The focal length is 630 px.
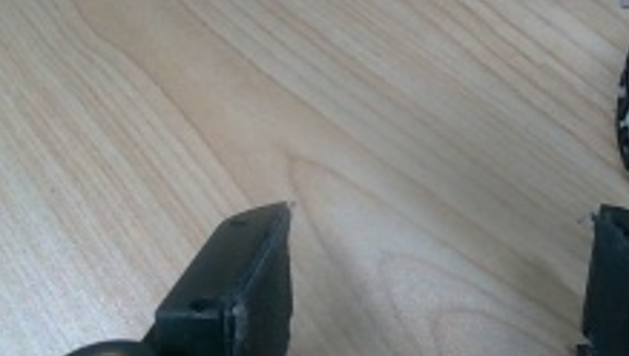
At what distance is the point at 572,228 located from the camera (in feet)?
0.368

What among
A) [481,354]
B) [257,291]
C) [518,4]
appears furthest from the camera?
[518,4]

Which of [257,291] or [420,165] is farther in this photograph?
[420,165]

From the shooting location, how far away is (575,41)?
0.137m

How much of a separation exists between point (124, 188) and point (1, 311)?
0.111 feet

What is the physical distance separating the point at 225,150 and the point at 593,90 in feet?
0.261

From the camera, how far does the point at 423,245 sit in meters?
0.117

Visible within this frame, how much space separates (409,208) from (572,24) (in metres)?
0.060

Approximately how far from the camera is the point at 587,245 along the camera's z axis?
0.360 ft

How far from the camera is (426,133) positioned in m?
0.131

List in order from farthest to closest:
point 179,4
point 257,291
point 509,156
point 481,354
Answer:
point 179,4, point 509,156, point 481,354, point 257,291

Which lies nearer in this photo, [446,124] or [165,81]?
[446,124]

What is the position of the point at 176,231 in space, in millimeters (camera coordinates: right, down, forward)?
(-28, 11, 130)

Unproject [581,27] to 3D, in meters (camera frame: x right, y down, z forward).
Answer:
(0.061, -0.034, 0.139)

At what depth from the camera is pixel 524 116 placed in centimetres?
12.8

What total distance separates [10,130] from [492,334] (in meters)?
0.119

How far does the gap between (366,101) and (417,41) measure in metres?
0.021

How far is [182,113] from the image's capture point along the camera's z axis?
0.483ft

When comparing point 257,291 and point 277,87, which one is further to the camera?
point 277,87

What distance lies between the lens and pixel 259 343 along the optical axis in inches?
3.00

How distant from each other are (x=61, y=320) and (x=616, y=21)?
133 mm

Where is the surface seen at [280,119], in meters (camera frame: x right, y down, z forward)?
(-0.007, -0.013, 0.141)

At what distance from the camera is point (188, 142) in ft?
0.466
